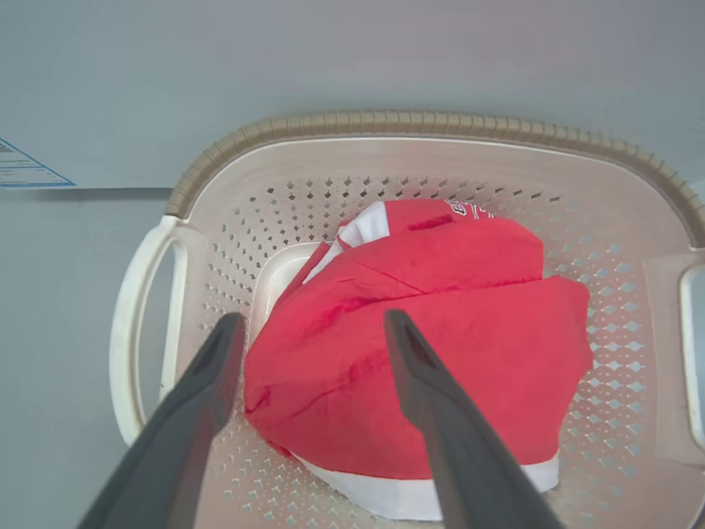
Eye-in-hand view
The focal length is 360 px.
I want to know how far pixel x=16, y=314 is from the camera. Use inches. -> 10.2 inches
how far away is pixel x=45, y=508 from the camera in this shot
Use inches. -> 9.3 inches
Find the distance between pixel x=393, y=471 and the camera. Use inches. -> 7.7 inches
how far away is pixel x=13, y=45 from the camera in this shot
Use inches. -> 5.0 inches
Straight-line distance, pixel x=13, y=45 to pixel x=393, y=471? Use inches. -> 10.6 inches
What distance is there between pixel x=323, y=308 and pixel x=534, y=411? Use inches. -> 4.9 inches
